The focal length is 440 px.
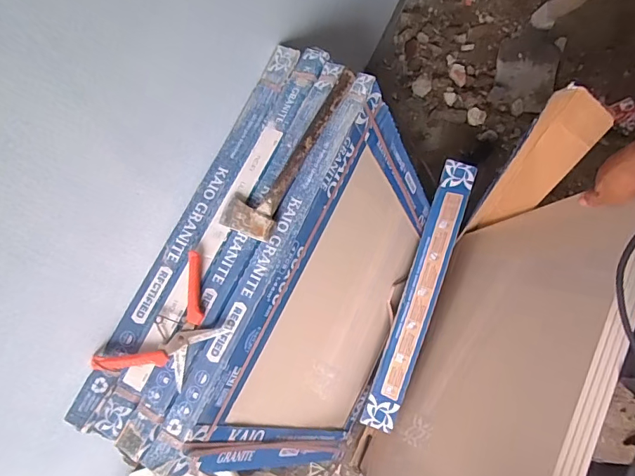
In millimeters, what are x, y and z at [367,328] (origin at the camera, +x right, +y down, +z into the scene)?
(118, 213, 1045)

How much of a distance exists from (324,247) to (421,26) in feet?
2.44

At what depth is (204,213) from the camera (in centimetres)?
62.4

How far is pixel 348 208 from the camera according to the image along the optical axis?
1026mm

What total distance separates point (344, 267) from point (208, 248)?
19.38 inches

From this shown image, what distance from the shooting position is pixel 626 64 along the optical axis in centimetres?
127.0

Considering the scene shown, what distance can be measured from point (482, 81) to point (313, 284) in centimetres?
77.0

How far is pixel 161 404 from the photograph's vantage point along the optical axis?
0.56 meters

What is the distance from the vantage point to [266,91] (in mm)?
663

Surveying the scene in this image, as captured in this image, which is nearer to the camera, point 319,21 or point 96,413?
point 96,413

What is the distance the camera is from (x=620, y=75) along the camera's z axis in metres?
1.26

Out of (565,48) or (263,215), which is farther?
(565,48)

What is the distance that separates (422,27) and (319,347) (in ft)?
3.14

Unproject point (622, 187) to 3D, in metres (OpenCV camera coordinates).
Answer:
(0.374, -0.062, 0.544)

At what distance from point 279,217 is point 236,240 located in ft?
0.22

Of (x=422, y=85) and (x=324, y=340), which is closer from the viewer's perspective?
(x=324, y=340)

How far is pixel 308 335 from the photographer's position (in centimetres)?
101.3

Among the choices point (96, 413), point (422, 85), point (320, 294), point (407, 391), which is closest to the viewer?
point (96, 413)

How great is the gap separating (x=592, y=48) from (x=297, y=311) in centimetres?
113.4

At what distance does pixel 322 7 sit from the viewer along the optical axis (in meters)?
1.56

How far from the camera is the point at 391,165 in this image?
780mm

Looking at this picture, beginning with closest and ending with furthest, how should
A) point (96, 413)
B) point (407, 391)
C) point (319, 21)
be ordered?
point (96, 413), point (407, 391), point (319, 21)

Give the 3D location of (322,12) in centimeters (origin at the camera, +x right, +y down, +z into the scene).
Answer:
(1.9, -81.0, 158.8)
